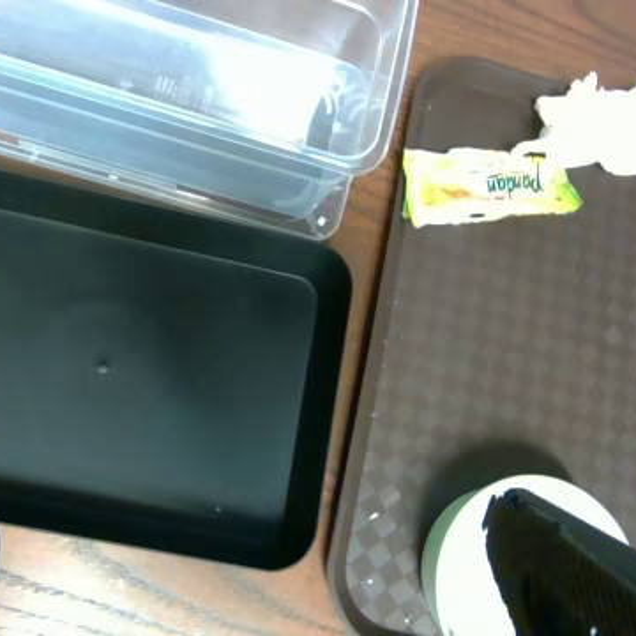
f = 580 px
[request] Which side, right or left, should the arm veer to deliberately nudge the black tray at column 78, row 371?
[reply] left
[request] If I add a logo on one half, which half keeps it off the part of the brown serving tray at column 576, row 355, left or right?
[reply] left
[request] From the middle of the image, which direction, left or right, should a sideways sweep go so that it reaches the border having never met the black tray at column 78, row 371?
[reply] right
